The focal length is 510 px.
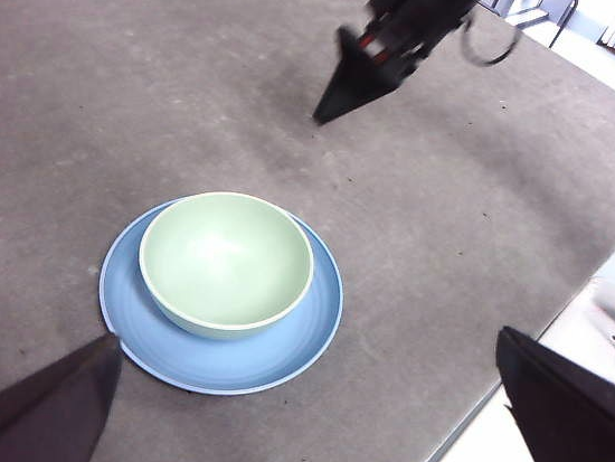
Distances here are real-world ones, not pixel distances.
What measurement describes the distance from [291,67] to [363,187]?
240 mm

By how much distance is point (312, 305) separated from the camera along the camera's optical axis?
1.469 ft

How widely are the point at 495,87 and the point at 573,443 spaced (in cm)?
79.9

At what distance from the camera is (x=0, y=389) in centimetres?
35.9

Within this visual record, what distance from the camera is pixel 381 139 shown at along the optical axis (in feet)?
2.124

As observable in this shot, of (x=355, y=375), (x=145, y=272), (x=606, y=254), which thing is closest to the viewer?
(x=145, y=272)

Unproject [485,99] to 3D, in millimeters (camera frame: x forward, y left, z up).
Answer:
(774, -273, 202)

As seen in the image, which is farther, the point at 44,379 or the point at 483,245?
the point at 483,245

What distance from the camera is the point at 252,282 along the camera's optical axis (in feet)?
1.493

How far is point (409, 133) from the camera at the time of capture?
0.671 m

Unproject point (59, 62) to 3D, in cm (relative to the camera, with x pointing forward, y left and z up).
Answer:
(60.7, 29.5, 20.1)

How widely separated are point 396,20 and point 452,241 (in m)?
0.239

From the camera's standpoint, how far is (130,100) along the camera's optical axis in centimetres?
59.1

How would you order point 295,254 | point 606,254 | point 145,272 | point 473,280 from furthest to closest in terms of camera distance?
point 606,254 → point 473,280 → point 295,254 → point 145,272

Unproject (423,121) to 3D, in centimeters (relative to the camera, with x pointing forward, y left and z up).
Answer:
(69.6, -15.9, 15.1)

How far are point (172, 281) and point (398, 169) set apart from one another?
1.018 ft

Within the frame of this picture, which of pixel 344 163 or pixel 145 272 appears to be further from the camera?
pixel 344 163

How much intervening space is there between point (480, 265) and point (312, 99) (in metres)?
0.307

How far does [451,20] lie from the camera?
1.430ft

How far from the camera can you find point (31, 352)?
38.0cm

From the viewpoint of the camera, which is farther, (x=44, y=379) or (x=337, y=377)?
(x=337, y=377)

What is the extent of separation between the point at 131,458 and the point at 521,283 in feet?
1.323

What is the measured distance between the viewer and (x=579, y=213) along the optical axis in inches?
25.02
